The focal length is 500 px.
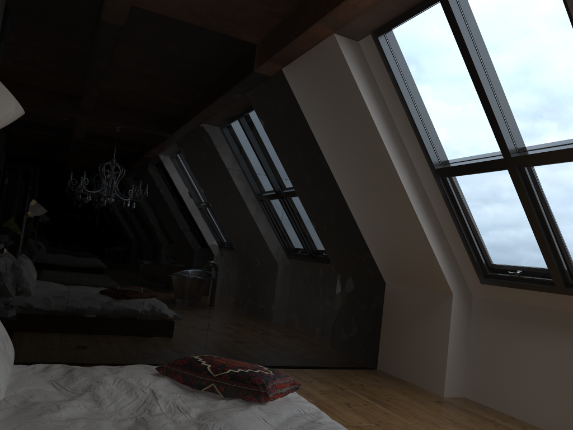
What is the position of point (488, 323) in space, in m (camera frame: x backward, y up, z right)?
(-4.80, -1.05, 1.95)

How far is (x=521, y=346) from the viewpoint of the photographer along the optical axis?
4434mm

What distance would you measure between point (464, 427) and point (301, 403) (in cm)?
197

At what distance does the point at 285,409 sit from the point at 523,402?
2.83m

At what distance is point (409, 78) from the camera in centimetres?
430

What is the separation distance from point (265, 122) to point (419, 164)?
168 cm

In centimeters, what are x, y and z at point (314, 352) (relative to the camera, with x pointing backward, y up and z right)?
(-547, -151, 31)

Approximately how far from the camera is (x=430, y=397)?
15.7ft

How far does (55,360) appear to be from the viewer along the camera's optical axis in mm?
4359

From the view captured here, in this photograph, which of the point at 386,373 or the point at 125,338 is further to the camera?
the point at 386,373

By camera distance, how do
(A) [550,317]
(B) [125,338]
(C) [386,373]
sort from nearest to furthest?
(A) [550,317], (B) [125,338], (C) [386,373]

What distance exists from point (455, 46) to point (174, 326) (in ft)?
11.5

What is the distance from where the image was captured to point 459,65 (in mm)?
3809

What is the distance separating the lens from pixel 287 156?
17.7 feet

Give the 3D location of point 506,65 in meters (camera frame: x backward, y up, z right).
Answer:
(-3.49, 1.05, 1.55)

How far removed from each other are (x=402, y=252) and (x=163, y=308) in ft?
8.24

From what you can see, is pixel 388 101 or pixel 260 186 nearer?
pixel 388 101

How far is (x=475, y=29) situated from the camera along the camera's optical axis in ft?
11.6

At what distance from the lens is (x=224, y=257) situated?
16.5 feet

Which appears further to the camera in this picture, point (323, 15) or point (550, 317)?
point (550, 317)

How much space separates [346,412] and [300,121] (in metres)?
3.03

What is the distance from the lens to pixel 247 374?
2.72 meters

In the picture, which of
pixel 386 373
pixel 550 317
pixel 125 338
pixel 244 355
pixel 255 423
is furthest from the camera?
pixel 386 373
